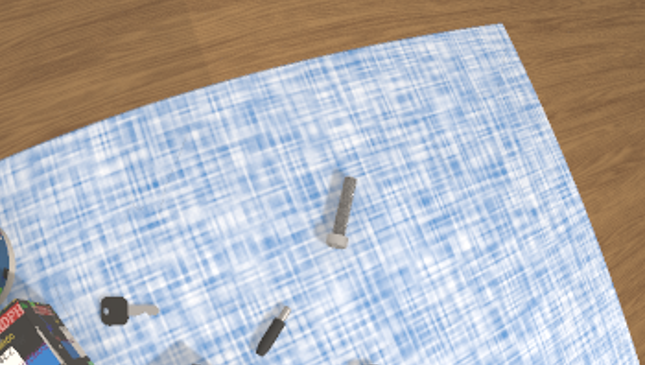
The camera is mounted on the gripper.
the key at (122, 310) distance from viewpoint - 31.5 centimetres
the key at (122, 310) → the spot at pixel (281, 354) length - 11.3 centimetres
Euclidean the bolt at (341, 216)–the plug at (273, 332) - 9.6 centimetres
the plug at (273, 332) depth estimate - 33.4 centimetres
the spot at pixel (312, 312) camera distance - 35.4 centimetres
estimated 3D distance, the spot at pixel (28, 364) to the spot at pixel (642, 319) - 199.4 centimetres
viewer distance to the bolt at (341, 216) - 36.8 centimetres
